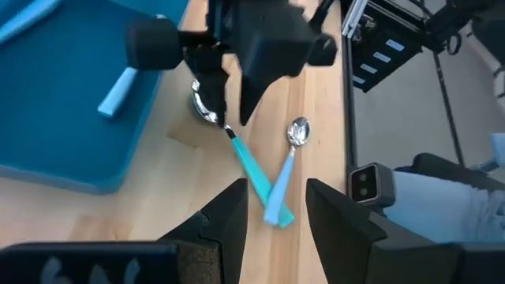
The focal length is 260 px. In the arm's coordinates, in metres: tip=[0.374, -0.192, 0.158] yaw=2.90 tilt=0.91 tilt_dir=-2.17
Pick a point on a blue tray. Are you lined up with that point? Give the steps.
Blue tray: at (67, 147)
Where the gripper would land if lowered straight down: (196, 238)
Error right in the picture ~ -0.125 m
Error up in the picture ~ 0.072 m
Picture right, in the arm's axes = (cos(yaw), sin(yaw)) = (cos(2.90), sin(2.90)) = (-0.971, 0.239)
Picture up, in the arm's axes = (-sin(yaw), cos(yaw)) = (-0.239, -0.971)
Move = error right * picture right + error up * picture up = -0.125 * (-0.971, 0.239) + 0.072 * (-0.239, -0.971) = (0.104, -0.100) m
Target = tip + move = (0.374, -0.192) + (0.104, -0.100) = (0.478, -0.292) m
Distance to move = sqrt(0.104**2 + (-0.100)**2) = 0.144 m
Lined up (within 0.02 m)? 0.144 >= 0.02, so no
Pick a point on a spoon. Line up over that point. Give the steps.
Spoon: at (298, 129)
Where the gripper would land if lowered straight down: (196, 238)
Error right in the picture ~ 0.112 m
Error up in the picture ~ 0.135 m
Picture right, in the arm's axes = (cos(yaw), sin(yaw)) = (cos(2.90), sin(2.90)) = (-0.971, 0.239)
Picture up, in the arm's axes = (-sin(yaw), cos(yaw)) = (-0.239, -0.971)
Move = error right * picture right + error up * picture up = 0.112 * (-0.971, 0.239) + 0.135 * (-0.239, -0.971) = (-0.141, -0.104) m
Target = tip + move = (0.374, -0.192) + (-0.141, -0.104) = (0.233, -0.296) m
Distance to move = sqrt((-0.141)**2 + (-0.104)**2) = 0.175 m
Lined up before moving (within 0.02 m)? 0.175 >= 0.02, so no
